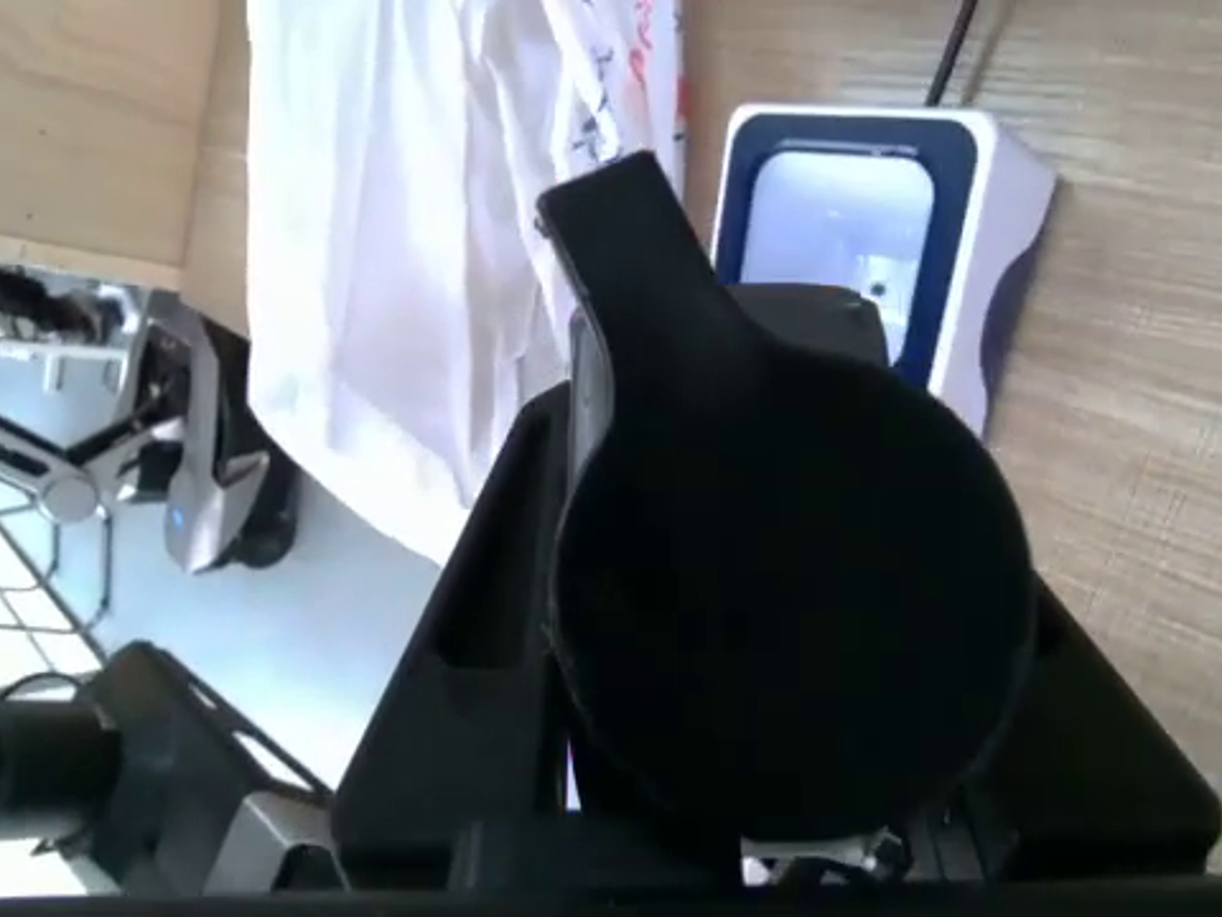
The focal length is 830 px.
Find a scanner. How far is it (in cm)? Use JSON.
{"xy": [854, 205], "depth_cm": 25.6}
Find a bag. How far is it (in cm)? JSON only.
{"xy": [421, 230], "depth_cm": 42.8}
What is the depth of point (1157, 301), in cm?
26.0
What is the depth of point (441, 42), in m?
0.420
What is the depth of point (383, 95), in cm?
41.2
